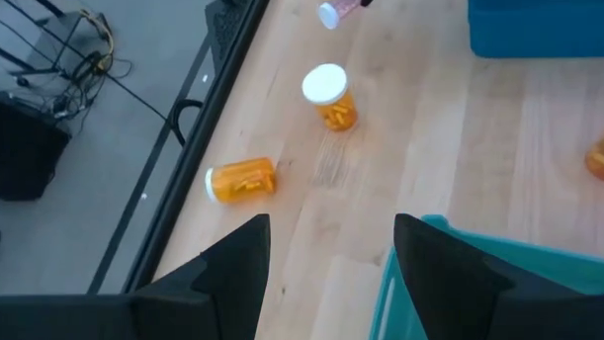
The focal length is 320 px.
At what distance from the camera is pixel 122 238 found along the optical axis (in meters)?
1.578

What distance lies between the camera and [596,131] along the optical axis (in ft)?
0.872

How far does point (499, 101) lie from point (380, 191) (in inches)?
5.66

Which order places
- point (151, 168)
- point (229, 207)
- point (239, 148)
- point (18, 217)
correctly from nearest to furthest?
point (229, 207)
point (239, 148)
point (151, 168)
point (18, 217)

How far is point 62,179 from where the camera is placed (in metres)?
1.941

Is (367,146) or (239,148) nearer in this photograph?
(367,146)

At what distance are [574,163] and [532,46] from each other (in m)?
0.112

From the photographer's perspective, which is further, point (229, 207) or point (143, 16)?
point (143, 16)

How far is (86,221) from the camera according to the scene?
5.644ft

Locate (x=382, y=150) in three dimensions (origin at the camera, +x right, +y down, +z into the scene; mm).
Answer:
(83, -20, 331)

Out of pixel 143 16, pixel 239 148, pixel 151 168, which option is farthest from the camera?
pixel 143 16

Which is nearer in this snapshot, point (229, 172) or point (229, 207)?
point (229, 172)

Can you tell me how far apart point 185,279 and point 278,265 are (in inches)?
10.73

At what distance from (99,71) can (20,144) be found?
0.680 metres

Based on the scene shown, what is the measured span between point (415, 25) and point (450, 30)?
0.132 ft

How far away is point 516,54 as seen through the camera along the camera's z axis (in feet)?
1.008

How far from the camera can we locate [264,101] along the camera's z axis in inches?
16.48

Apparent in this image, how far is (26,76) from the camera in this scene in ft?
7.794

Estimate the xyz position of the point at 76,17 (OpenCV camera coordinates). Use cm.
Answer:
(-170.0, -115.2, 241.5)

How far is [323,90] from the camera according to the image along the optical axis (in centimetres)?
30.6

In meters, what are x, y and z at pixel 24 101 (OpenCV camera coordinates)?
(-1.933, -0.478, 2.225)

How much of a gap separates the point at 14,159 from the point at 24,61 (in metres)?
1.009

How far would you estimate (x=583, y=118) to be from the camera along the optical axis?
273mm
